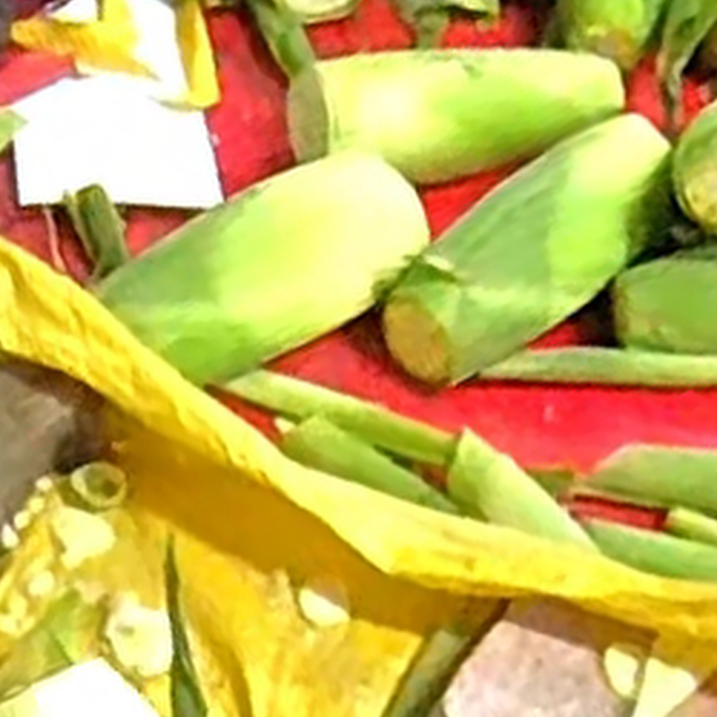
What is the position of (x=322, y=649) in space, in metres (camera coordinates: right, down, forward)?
(-0.015, 0.118, 0.664)

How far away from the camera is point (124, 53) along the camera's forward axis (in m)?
0.904

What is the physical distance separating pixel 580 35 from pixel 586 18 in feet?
0.035

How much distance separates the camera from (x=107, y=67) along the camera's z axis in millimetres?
892

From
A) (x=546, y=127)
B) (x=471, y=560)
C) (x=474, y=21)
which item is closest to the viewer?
(x=471, y=560)

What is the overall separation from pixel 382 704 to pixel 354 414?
0.471 ft

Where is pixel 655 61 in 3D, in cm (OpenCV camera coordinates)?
(16.7, -16.7, 94.0)

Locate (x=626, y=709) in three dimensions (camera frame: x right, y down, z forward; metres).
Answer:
(0.100, 0.132, 0.620)

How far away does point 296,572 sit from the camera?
27.21 inches

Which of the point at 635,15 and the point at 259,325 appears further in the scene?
the point at 635,15

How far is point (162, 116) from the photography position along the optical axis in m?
0.881

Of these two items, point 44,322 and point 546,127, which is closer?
point 44,322

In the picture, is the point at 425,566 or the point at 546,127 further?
the point at 546,127

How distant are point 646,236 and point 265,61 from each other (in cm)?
25.7

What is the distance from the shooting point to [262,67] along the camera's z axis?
3.081ft

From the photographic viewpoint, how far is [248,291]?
2.451 ft

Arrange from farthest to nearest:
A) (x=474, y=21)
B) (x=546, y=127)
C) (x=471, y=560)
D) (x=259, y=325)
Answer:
(x=474, y=21) → (x=546, y=127) → (x=259, y=325) → (x=471, y=560)

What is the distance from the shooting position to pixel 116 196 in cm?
84.0

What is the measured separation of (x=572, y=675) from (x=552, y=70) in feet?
1.247

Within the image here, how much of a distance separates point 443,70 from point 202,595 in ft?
1.051

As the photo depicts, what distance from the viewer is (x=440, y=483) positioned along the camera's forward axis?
0.732m

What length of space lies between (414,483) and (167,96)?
0.941 feet

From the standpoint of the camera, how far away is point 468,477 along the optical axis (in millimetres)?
716
